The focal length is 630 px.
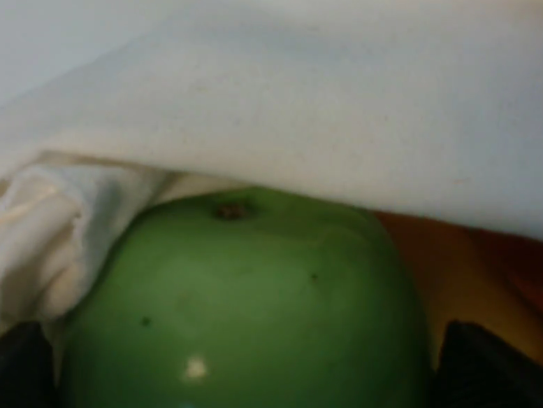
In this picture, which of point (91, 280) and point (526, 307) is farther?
point (526, 307)

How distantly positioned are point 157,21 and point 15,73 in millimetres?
67

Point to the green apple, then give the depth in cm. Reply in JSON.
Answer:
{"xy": [242, 332], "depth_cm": 10.1}

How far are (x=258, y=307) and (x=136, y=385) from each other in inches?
0.94

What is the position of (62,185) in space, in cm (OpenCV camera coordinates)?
(-3.7, -0.3, 10.9)

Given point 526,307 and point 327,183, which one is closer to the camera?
point 327,183

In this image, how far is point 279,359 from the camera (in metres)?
0.10

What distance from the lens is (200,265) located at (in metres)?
0.11

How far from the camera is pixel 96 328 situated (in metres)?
0.11

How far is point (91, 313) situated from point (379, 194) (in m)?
0.06

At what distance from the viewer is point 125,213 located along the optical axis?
0.12 metres

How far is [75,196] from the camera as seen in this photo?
10.9cm

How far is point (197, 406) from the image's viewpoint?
0.10 meters

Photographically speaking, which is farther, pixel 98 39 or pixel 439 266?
pixel 98 39

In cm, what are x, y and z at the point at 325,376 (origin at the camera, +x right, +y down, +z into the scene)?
(0.9, 2.8, 10.2)

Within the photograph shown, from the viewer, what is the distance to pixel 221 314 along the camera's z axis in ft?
0.34

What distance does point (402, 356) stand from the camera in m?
0.11

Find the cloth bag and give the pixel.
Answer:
(339, 93)

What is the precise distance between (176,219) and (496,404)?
6.2 cm
